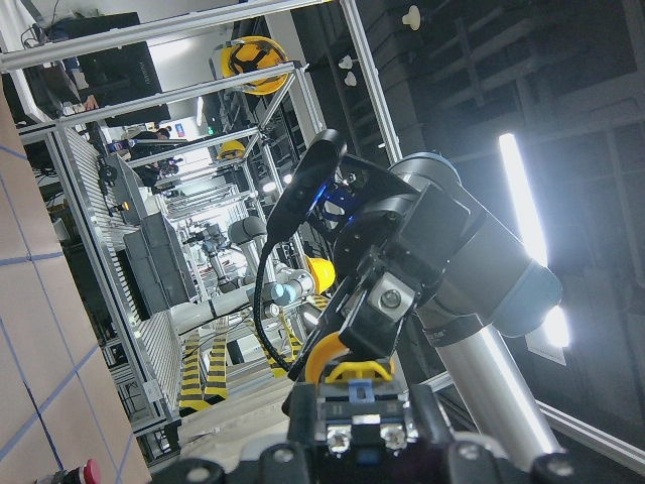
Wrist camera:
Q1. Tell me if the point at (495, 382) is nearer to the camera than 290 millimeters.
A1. no

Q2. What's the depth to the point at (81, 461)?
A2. 815 millimeters

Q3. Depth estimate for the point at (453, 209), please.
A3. 229 millimeters

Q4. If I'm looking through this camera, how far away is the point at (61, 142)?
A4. 1626 millimeters

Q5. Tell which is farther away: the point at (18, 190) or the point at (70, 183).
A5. the point at (70, 183)

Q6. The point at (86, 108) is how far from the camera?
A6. 2063 millimeters

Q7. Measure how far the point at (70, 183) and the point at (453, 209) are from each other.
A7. 1685 millimeters

